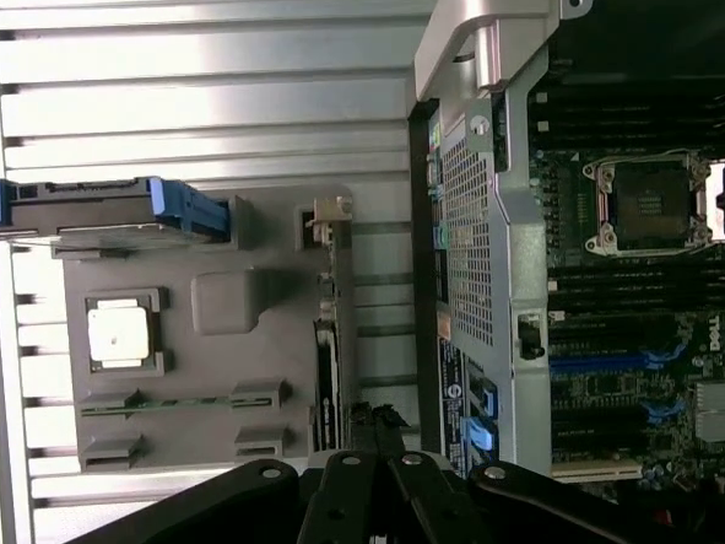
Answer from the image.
range to the spot at pixel (601,286)	36.5 cm.
camera-to-spot at pixel (131,300) distance	34.7 cm.
more remote of the motherboard at pixel (647,295) and the spot at pixel (200,505)	The motherboard at pixel (647,295).
the spot at pixel (145,350) depth (from camera)	34.6 cm.
farther of the spot at pixel (52,194) and the spot at pixel (313,232)	The spot at pixel (313,232).
the spot at pixel (296,189) depth from viewpoint	36.7 cm.
estimated 3D distance, the spot at pixel (601,286) to the motherboard at pixel (647,295)	3.6 cm.
